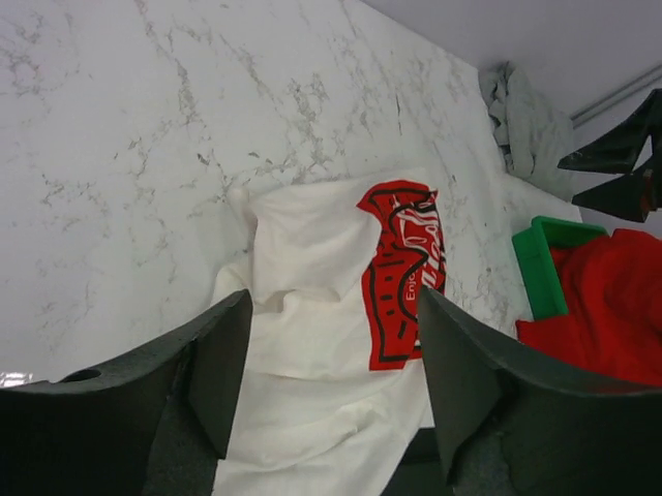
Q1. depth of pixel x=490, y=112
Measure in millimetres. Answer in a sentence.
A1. The range from the camera to pixel x=490, y=112 is 817 millimetres.

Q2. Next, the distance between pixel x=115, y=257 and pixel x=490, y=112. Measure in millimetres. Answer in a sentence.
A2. The distance separating pixel x=115, y=257 and pixel x=490, y=112 is roughly 742 millimetres.

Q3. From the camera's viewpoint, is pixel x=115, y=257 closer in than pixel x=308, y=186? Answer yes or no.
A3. Yes

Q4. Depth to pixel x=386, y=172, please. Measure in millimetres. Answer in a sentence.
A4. Pixel x=386, y=172 lies at roughly 585 millimetres from the camera.

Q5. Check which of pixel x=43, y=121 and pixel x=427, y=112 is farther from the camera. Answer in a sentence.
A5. Between pixel x=43, y=121 and pixel x=427, y=112, the one lying at greater depth is pixel x=427, y=112.

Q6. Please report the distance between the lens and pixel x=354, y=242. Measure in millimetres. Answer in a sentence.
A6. The estimated depth of pixel x=354, y=242 from the camera is 500 millimetres.

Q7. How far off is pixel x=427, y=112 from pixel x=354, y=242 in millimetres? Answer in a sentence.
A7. distance from pixel x=354, y=242 to pixel x=427, y=112 is roughly 344 millimetres

